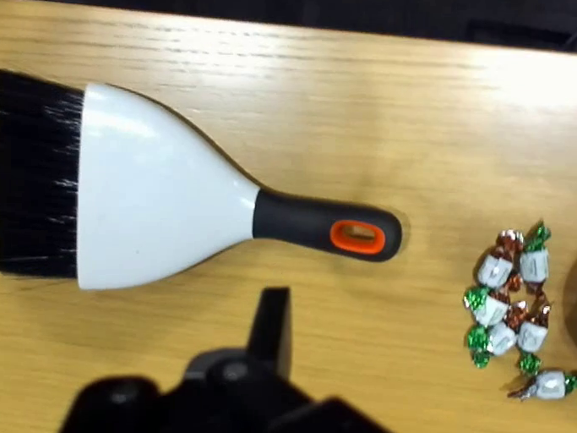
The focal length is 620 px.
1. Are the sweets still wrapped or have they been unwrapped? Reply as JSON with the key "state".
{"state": "wrapped"}
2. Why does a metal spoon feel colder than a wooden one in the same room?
Metal conducts heat away from your hand faster than wood does.
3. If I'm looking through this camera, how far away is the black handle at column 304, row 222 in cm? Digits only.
41.5
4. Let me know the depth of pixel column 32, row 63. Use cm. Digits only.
45.1
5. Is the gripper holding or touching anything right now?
No, the gripper isn't holding or touching anything.
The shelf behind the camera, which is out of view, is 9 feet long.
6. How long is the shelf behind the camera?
9 feet
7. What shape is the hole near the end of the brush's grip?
A rounded oblong
